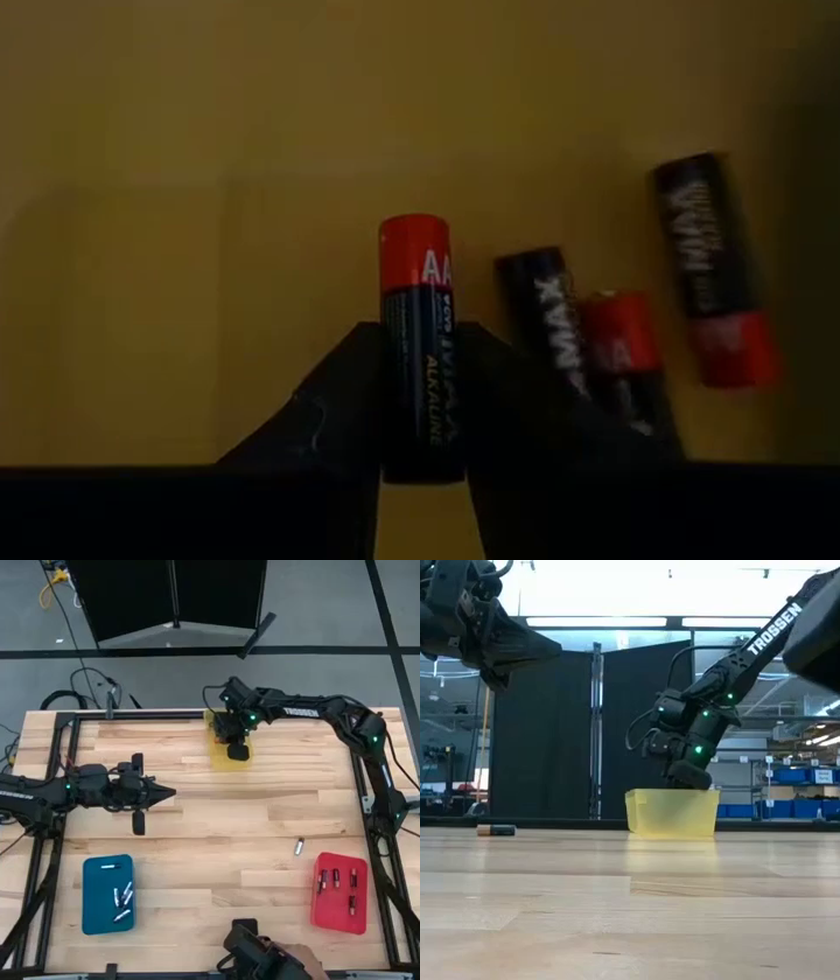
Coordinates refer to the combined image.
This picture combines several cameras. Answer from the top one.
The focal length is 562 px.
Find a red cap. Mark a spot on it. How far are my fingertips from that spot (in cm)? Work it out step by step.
Where the fingertips would meet: pixel (414, 347), depth ≈ 10.9 cm
Red cap: pixel (416, 253), depth ≈ 9.3 cm
Ahead = object depth − fingertip depth = 9.3 − 10.9 = -1.6 cm
Right of the fingertips ≈ -0.1 cm
Down from the fingertips ≈ -1.8 cm
Distance = √(ahead² + right² + down²) = √((-1.6)² + (-0.1)² + (-1.8)²) = 2.4 cm
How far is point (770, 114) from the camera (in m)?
0.139
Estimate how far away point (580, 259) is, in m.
0.131
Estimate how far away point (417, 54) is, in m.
0.136
